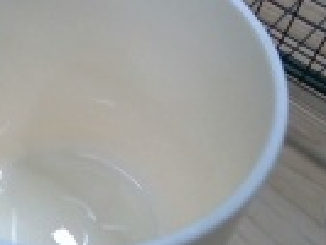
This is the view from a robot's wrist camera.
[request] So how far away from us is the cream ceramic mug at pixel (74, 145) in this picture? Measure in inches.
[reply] 7.2 inches.
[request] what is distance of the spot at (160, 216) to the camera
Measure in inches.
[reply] 7.0 inches.
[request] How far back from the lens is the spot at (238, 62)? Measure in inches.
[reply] 4.7 inches.
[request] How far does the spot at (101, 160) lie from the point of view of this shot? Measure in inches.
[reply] 7.4 inches.
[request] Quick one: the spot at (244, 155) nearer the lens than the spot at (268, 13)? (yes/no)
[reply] Yes.
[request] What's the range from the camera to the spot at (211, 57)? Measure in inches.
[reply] 5.0 inches.
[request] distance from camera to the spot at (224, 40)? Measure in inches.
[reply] 4.8 inches.
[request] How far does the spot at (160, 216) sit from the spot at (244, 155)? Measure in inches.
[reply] 2.7 inches.
